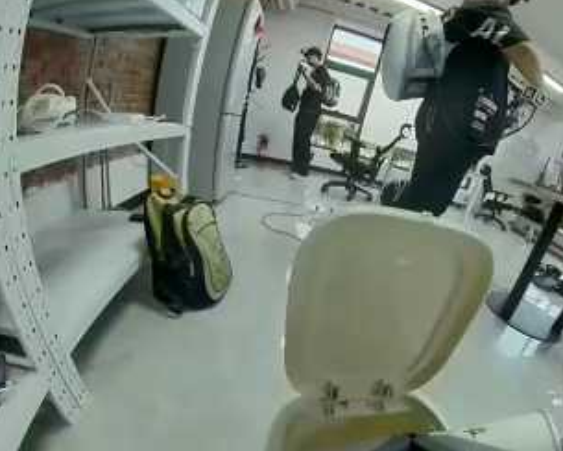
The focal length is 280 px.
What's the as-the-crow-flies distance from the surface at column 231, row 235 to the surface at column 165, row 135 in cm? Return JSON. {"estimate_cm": 74.5}
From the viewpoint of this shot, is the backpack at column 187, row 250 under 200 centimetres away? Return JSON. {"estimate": true}
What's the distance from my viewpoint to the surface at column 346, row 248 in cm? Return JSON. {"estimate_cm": 20.2}
